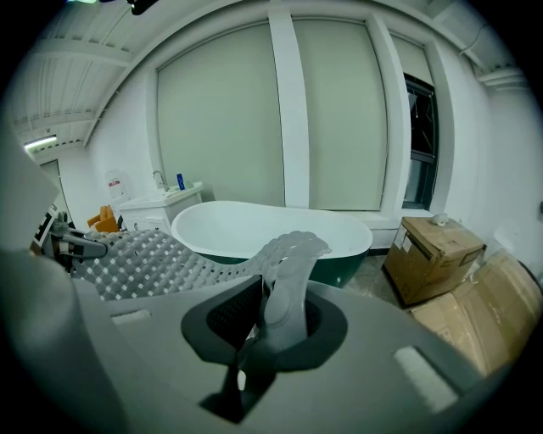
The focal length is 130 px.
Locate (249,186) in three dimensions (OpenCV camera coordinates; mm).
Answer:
(-202, -281, 1239)

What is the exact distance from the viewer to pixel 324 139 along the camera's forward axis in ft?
3.100

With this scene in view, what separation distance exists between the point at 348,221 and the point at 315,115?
899 mm

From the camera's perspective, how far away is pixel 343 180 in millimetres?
1054

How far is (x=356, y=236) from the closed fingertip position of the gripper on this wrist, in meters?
0.874

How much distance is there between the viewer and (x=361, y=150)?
91.5 centimetres

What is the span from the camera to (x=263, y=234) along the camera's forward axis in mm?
1083

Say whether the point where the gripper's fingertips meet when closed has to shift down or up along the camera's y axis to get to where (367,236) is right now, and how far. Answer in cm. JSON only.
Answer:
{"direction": "down", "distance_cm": 7.8}

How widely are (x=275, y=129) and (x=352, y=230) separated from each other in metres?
1.025

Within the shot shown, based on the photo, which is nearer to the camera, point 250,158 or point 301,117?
point 301,117

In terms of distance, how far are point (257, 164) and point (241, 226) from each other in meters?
0.592

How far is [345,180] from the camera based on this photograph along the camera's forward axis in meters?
1.048

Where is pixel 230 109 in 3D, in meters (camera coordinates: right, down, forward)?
(-0.374, -0.983, 0.977)

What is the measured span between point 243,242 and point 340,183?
101.2 cm

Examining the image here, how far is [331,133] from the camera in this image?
2.996 ft

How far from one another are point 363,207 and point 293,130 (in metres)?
0.968

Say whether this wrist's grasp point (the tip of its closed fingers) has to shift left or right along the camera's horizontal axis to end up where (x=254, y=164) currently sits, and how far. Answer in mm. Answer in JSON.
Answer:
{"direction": "left", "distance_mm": 145}

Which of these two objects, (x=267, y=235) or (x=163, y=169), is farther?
(x=163, y=169)

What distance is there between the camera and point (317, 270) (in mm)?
554

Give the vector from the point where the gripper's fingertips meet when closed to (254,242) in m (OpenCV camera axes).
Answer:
(-0.132, 0.189, 0.967)

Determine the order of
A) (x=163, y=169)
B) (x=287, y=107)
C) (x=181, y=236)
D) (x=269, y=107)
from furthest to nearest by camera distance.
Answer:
(x=163, y=169) → (x=269, y=107) → (x=287, y=107) → (x=181, y=236)

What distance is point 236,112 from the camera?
981 mm

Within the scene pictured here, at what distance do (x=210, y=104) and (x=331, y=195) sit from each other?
1479 millimetres

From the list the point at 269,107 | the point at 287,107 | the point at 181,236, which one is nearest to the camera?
the point at 181,236

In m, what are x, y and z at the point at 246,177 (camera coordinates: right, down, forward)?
(-0.233, -0.360, 1.212)

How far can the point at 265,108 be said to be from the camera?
0.940 metres

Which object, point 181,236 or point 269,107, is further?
point 269,107
